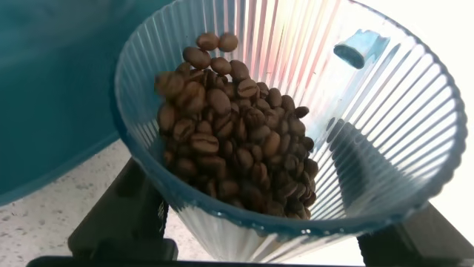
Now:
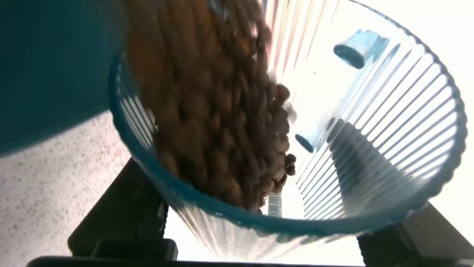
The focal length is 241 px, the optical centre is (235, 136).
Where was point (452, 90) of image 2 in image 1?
on the gripper
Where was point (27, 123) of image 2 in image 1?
[30, 169]
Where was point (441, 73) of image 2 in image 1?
on the gripper
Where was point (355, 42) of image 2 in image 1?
moved
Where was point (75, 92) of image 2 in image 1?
[75, 137]
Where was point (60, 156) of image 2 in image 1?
hidden
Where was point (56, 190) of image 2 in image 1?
hidden
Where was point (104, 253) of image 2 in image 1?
on the gripper
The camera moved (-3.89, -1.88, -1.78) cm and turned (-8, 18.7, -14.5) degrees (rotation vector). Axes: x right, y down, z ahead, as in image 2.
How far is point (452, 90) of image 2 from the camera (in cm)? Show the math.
Match in image 1: it moves with the camera, so can't triangulate
Depth ≈ 8.5 cm
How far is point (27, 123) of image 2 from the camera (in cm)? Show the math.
Match in image 1: (30, 169)
Lens distortion: small
With the camera's turn undone = (30, 169) rotated by (8, -18.7, 14.5) degrees = (-168, 51)
Disparity in x = -168 − 27 = -195 px
Pixels from centre = -168 − 235 = -403 px
Depth = (focal length × move right − pixels from centre × move ahead) / disparity = (241 × (-3.89) − (-403) × (-1.78)) / (-195) = (-937.49 − 717.34) / (-195) = -1654.83 / (-195) = 8.5 cm
